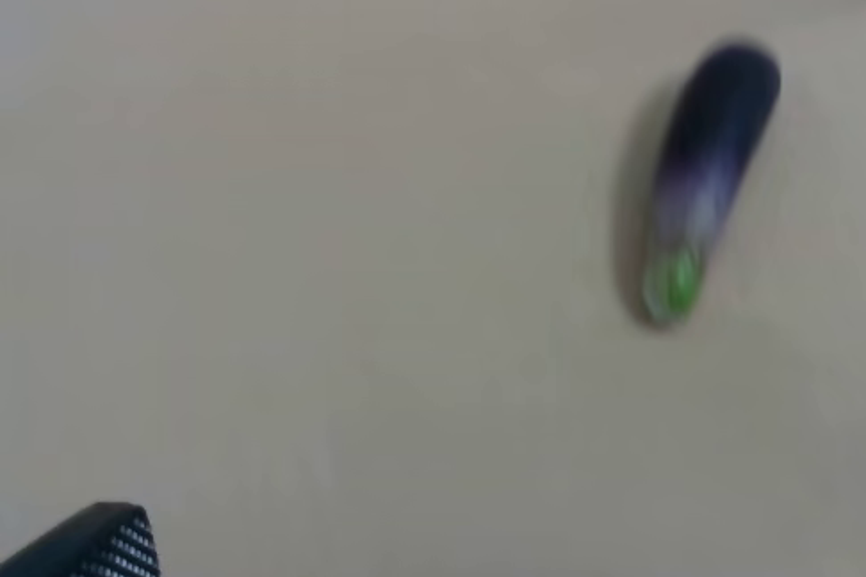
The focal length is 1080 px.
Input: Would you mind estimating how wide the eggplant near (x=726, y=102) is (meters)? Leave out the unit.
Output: 0.034
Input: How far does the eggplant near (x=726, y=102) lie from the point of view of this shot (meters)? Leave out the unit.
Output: 0.453
